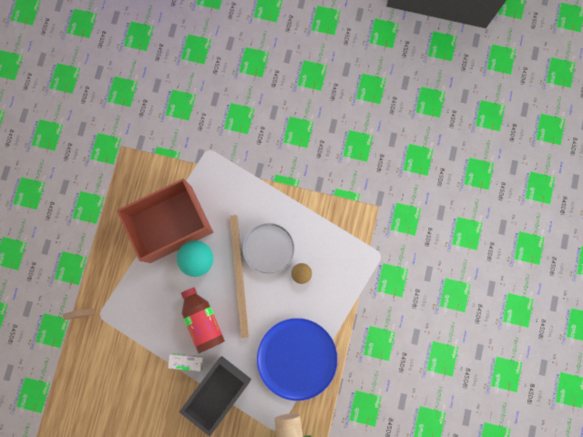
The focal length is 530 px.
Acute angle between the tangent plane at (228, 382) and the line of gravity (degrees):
90 degrees
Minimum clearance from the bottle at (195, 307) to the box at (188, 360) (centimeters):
0.8 centimetres
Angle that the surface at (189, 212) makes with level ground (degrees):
0 degrees
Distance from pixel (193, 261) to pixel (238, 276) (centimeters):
10.1 centimetres
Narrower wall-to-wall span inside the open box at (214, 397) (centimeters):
6.1 centimetres
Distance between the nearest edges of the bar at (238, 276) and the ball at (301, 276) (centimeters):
9.8 centimetres
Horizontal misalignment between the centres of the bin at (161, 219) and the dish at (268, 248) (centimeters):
21.0 centimetres
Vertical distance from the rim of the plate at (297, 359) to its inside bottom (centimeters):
0.9 centimetres
